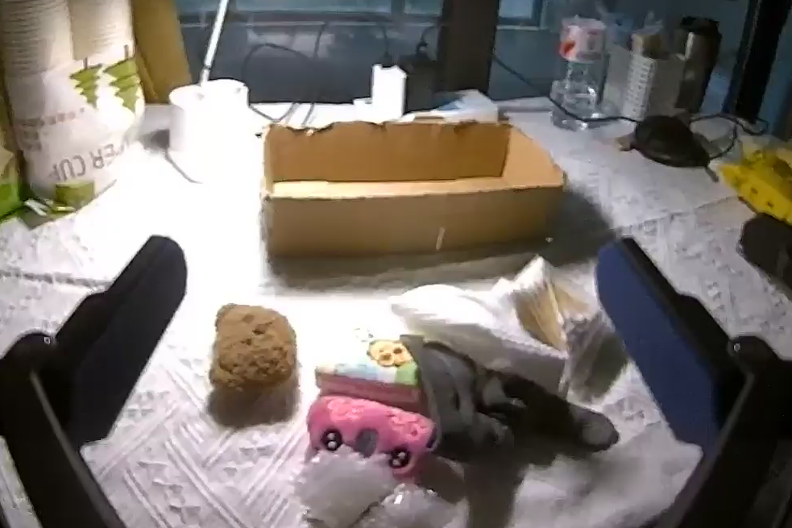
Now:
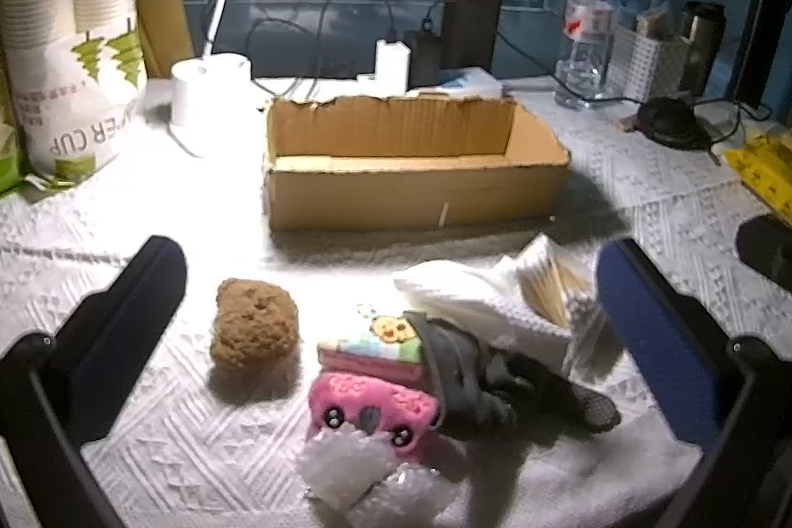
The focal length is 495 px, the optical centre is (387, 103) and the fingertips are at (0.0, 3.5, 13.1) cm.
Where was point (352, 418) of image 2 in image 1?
[350, 441]
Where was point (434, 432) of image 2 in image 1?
[431, 454]
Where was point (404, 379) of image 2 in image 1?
[401, 402]
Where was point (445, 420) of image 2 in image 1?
[442, 442]
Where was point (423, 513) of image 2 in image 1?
out of view
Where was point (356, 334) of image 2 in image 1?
[354, 358]
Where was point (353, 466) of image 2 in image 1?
[351, 487]
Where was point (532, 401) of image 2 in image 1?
[529, 422]
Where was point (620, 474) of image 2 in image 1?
[618, 492]
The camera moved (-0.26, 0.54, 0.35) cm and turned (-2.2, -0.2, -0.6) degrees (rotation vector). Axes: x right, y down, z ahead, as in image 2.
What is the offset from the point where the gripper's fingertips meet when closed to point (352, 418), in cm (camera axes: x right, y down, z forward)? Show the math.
Same point in image 1: (350, 441)
Lens distortion: too large to triangulate
Depth ≈ 21.8 cm
Right of the camera ≈ -1.8 cm
Down from the camera ≈ 16.3 cm
Offset = (right, down, depth) − fingertips = (-1.8, 16.3, 21.8) − (0.0, 3.5, 13.1) = (-1.8, 12.8, 8.7) cm
Between the fingers? no
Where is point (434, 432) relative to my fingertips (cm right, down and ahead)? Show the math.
Same point in image 1: (431, 454)
Lens distortion: too large to triangulate
Depth ≈ 22.0 cm
Right of the camera ≈ 2.5 cm
Down from the camera ≈ 17.5 cm
Offset = (right, down, depth) − fingertips = (2.5, 17.5, 22.0) − (0.0, 3.5, 13.1) = (2.5, 14.0, 8.9) cm
Between the fingers? no
